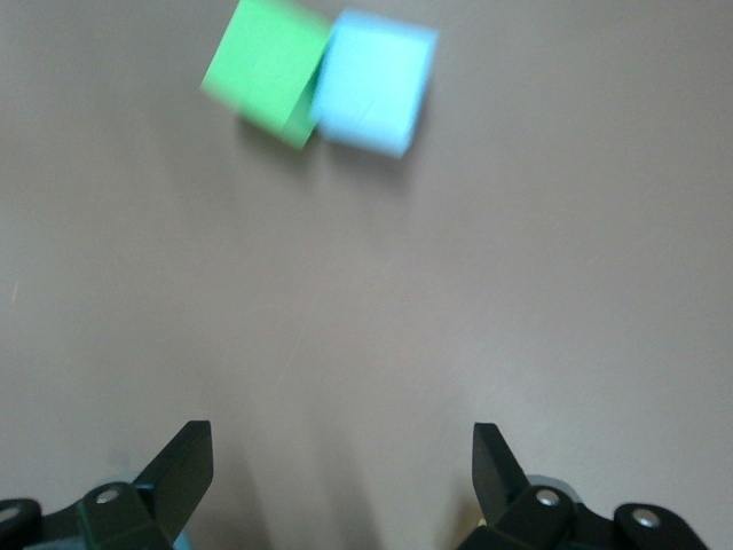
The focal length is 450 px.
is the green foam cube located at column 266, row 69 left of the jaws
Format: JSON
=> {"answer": true}
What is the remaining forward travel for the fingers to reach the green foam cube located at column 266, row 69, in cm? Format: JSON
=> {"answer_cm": 12.6}
